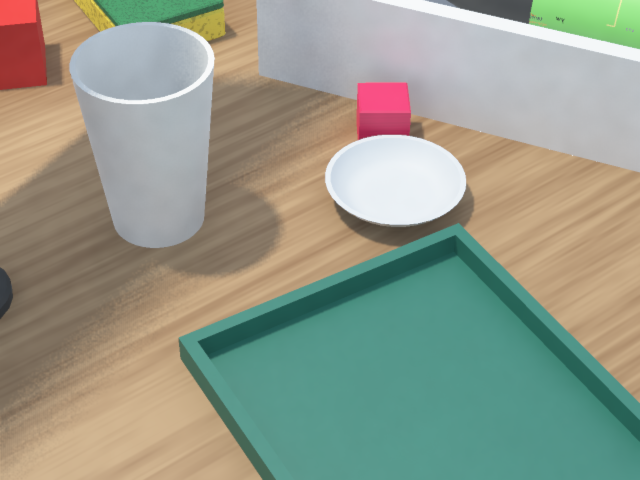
Input: Give the depth of the surface at (591, 368) relative to the camera.
Output: 598 mm
Input: Give the depth of the bowl at (395, 180) relative to the camera.
Output: 720 mm
Input: Give the depth of the cube at (383, 109) relative to the camera.
Output: 727 mm
Input: Give the depth of the cup at (152, 133) relative to the camera.
Output: 618 mm
Input: Give the depth of the surface at (509, 62) relative to the camera.
Output: 722 mm
Input: Give the depth of the surface at (172, 37) relative to the camera.
Output: 656 mm
